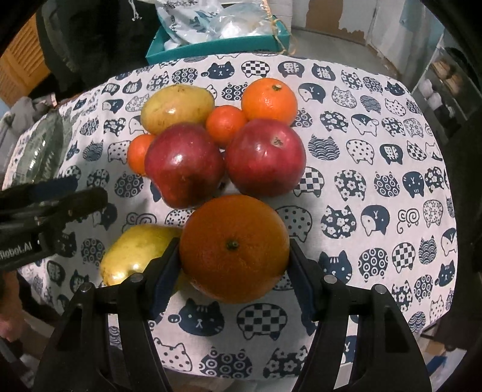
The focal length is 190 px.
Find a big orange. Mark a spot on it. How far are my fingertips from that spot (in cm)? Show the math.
Where the fingertips would meet: pixel (234, 246), depth ~ 12.9 cm
Big orange: pixel (235, 241), depth ~ 8.4 cm
Forward = object depth - fingertip depth = 8.4 - 12.9 = -4.5 cm
Right of the fingertips ~ 0.0 cm
Down from the fingertips ~ -1.5 cm
Distance = sqrt(forward**2 + right**2 + down**2) = sqrt((-4.5)**2 + 0.0**2 + (-1.5)**2) = 4.7 cm
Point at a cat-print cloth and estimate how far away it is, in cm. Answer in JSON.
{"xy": [369, 210], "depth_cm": 15.9}
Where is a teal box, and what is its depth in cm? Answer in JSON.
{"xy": [156, 55], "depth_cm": 31.4}
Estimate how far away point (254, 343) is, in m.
0.11
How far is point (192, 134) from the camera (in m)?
0.13
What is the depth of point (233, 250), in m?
0.08
